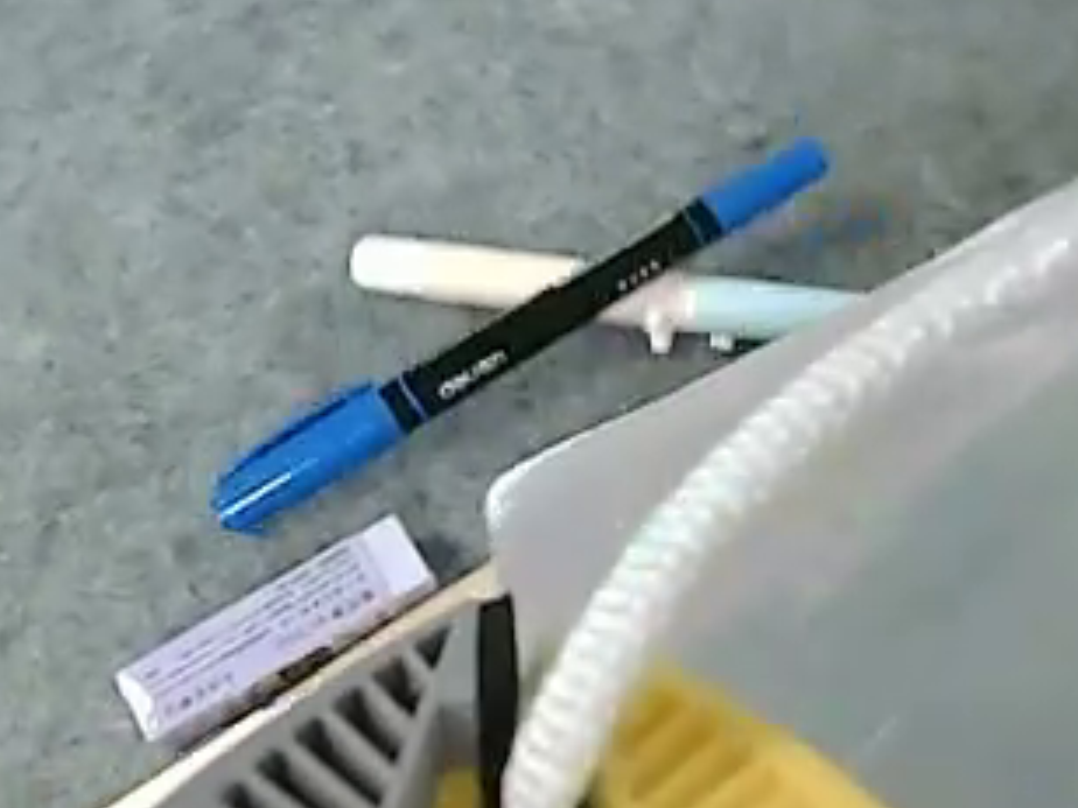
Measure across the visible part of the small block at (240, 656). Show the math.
Actual size: about 6.2 cm
Opposite edges: (131, 720), (418, 552)
Size in the image = sqrt((418 - 131)^2 + (720 - 552)^2) = 333 px
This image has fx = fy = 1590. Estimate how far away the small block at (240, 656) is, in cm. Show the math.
Depth = focal length * actual size / size in the image = 1590 * 6.2 / 333 = 29.6 cm
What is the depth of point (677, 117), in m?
0.35
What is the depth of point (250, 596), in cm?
30.7
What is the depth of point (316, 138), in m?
0.35
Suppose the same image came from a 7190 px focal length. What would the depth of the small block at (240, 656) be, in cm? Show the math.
Depth = focal length * actual size / size in the image = 7190 * 6.2 / 333 = 133.9 cm
